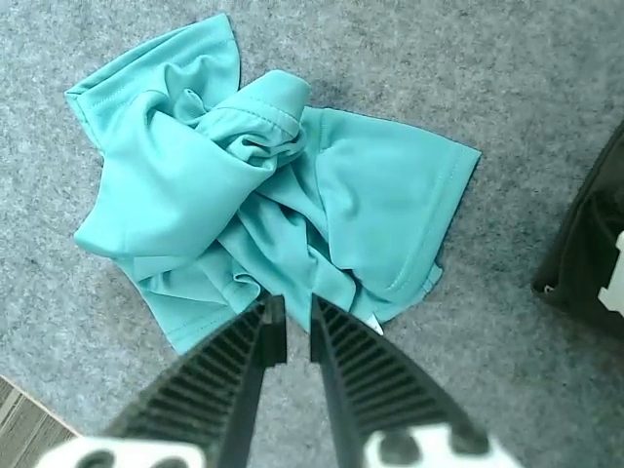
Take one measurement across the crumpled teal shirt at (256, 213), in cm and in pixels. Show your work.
Real size ~ 22.7 cm
Edges: (77, 117), (420, 301)
Size in pixels = sqrt((420 - 77)**2 + (301 - 117)**2) = 389 px
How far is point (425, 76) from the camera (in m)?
0.277
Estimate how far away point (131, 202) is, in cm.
23.7
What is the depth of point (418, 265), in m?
0.260
